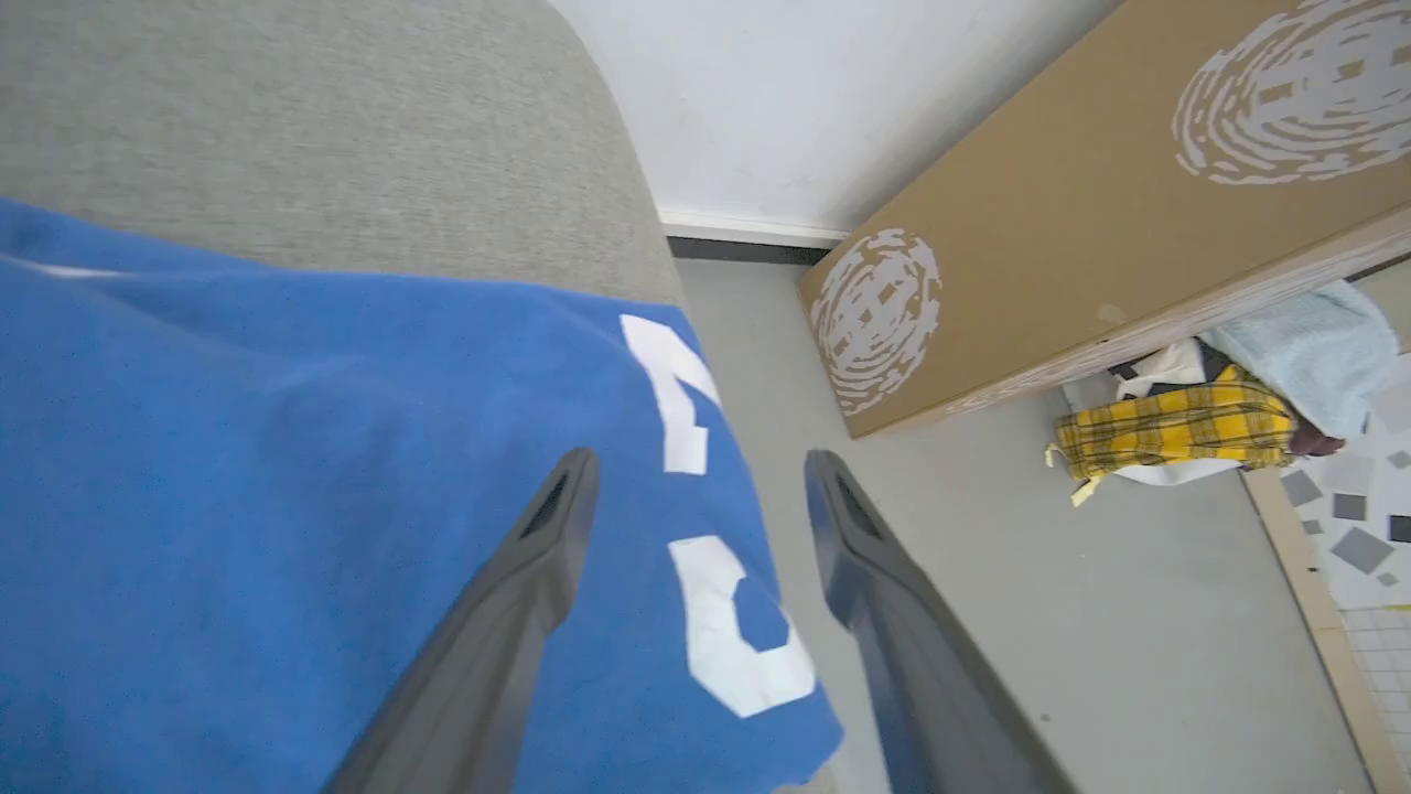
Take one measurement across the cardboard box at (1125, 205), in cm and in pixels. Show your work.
Actual size ≈ 24.0 cm
Endpoints: (1063, 54), (1174, 323)
Size in the image = √((1174 - 1063)² + (323 - 54)²) = 291 px
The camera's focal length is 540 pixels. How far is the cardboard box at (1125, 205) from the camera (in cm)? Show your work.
Distance from the camera = focal length × actual size / size in the image = 540 × 24.0 / 291 = 44.5 cm
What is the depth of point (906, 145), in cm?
59.8
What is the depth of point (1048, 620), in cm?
76.6
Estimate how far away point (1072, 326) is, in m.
0.469
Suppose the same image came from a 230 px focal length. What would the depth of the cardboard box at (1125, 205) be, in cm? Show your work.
Distance from the camera = focal length × actual size / size in the image = 230 × 24.0 / 291 = 19.0 cm
